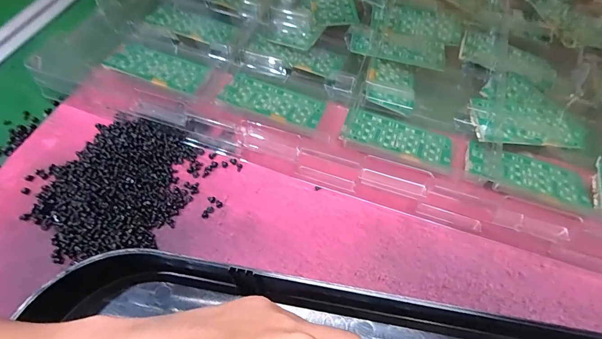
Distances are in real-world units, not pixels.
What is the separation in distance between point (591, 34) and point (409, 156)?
0.261 meters

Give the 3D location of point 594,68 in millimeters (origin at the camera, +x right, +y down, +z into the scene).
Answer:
(291, -100, 359)

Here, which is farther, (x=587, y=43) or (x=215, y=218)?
(x=587, y=43)

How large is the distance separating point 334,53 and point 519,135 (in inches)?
7.49

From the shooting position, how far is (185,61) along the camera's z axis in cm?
35.7

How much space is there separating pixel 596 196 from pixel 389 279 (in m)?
0.176

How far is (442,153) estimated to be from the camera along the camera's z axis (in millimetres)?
306

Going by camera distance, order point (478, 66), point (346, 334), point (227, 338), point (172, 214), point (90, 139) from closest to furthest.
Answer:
point (227, 338) → point (346, 334) → point (172, 214) → point (90, 139) → point (478, 66)

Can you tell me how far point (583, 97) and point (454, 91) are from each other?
12.0 cm

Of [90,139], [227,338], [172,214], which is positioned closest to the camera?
[227,338]

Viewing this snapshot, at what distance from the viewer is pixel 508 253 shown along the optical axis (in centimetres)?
27.1

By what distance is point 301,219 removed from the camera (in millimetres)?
281

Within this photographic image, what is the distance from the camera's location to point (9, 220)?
27.5cm

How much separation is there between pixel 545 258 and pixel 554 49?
23.3 centimetres

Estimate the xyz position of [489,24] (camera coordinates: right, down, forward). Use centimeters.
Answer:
(20.1, -15.5, 38.6)

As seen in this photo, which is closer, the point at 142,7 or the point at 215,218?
the point at 215,218

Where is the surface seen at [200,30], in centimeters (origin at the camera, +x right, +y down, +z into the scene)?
(-10.4, -14.3, 37.4)

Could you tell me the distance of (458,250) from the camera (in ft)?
0.893

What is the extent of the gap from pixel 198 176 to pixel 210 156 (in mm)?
20

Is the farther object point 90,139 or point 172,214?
point 90,139

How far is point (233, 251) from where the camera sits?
0.268 meters

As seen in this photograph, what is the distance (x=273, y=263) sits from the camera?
0.262m

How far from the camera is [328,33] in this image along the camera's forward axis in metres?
0.399
